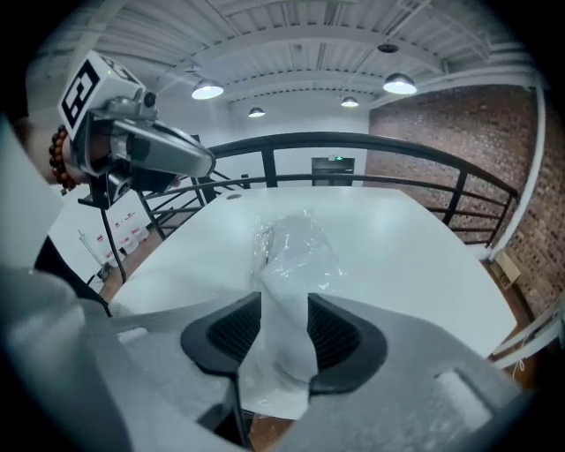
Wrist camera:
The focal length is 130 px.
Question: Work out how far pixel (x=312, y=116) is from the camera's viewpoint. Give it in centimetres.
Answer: 424.3

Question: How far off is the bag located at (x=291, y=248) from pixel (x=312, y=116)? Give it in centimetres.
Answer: 601.1

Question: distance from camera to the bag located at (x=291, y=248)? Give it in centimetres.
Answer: 25.1

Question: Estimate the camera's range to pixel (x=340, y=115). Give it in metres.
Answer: 4.055

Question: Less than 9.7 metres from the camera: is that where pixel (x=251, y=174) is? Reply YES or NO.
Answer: YES.

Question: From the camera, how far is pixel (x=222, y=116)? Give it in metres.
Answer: 4.009

